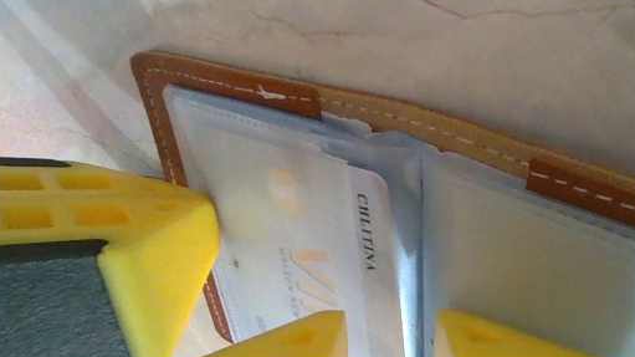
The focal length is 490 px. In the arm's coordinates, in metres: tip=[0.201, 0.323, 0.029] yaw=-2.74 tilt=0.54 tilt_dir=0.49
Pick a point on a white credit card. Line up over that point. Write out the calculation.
White credit card: pixel (316, 224)
Spot straight below the gripper: (409, 307)
Error right in the image ≈ -0.023 m
Error up in the image ≈ 0.012 m
Image right, in the arm's axes = (cos(yaw), sin(yaw)) = (cos(-2.74), sin(-2.74)) = (-0.920, -0.391)
Image up, in the arm's axes = (-sin(yaw), cos(yaw)) = (0.391, -0.920)
Move = error right × image right + error up × image up = -0.023 × (-0.920, -0.391) + 0.012 × (0.391, -0.920) = (0.026, -0.002) m
Target = tip + move = (0.201, 0.323) + (0.026, -0.002) = (0.227, 0.321) m
Length of the move = √(0.026² + (-0.002)²) = 0.026 m
Lined up before the move (within 0.02 m)? 0.026 ≥ 0.02, so no
